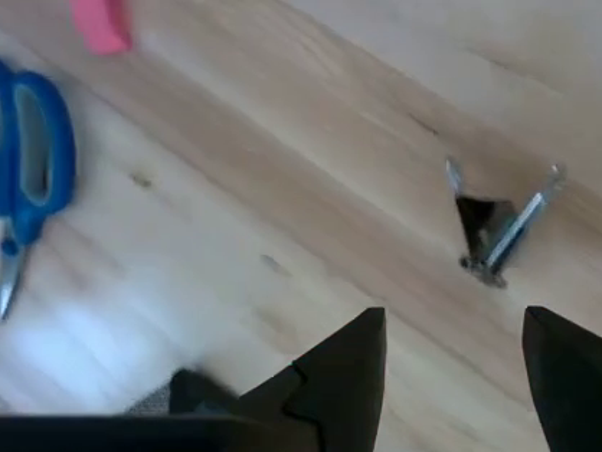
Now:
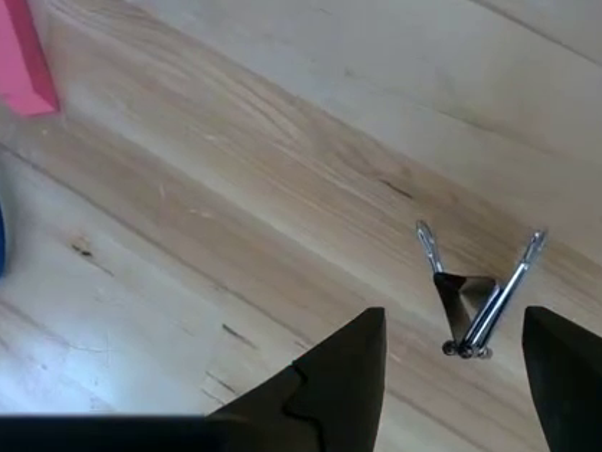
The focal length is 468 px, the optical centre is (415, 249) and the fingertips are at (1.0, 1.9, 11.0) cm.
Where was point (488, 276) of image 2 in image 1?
[506, 198]
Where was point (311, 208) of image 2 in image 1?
[346, 142]
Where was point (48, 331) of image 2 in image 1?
[108, 257]
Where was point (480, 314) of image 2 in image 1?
[495, 241]
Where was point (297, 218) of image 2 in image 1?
[333, 152]
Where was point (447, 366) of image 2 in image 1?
[460, 296]
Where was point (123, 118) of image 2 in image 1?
[184, 56]
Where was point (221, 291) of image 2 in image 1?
[263, 222]
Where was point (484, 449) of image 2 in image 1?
[490, 381]
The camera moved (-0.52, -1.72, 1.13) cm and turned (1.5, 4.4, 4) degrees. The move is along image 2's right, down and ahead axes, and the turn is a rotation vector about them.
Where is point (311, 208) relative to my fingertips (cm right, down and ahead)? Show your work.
Same point in image 1: (346, 142)
Lens distortion: small
With the camera's turn undone = (346, 142) rotated by (-1.5, -4.4, -4) degrees = (302, 160)
Shift in y = 160 - 208 = -48 px
Pixels from centre = 160 - 249 = -89 px
Depth = (focal length · move down - pixels from centre · move ahead) / shift = (468 · (-1.72) - (-89) · 1.13) / (-48) = (-804.96 - (-100.57)) / (-48) = -704.39 / (-48) = 14.7 cm
Right of the camera = (x - centre x) · depth / focal length = (311 - 415) · 14.7 / 468 = -3.3 cm
Down from the camera = (y - centre y) · depth / focal length = (208 - 249) · 14.7 / 468 = -1.3 cm
From the fingertips = (right, down, depth) - fingertips = (-3.3, -1.3, 14.7) - (1.0, 1.9, 11.0) = (-4.3, -3.2, 3.7) cm
Between the fingers? no
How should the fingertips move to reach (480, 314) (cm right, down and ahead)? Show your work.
Same point in image 1: (495, 241)
Lens distortion: small
With the camera's turn undone = (495, 241) rotated by (-1.5, -4.4, -4) degrees = (458, 249)
Shift in y = 249 - 314 = -65 px
Pixels from centre = 249 - 249 = 0 px
Depth = (focal length · move down - pixels from centre · move ahead) / shift = (468 · (-1.72) - 0 · 1.13) / (-65) = (-804.96 - 0) / (-65) = -804.96 / (-65) = 12.4 cm
Right of the camera = (x - centre x) · depth / focal length = (480 - 415) · 12.4 / 468 = 1.7 cm
Down from the camera = (y - centre y) · depth / focal length = (314 - 249) · 12.4 / 468 = 1.7 cm
From the fingertips = (right, down, depth) - fingertips = (1.7, 1.7, 12.4) - (1.0, 1.9, 11.0) = (0.7, -0.2, 1.4) cm
Between the fingers? maybe
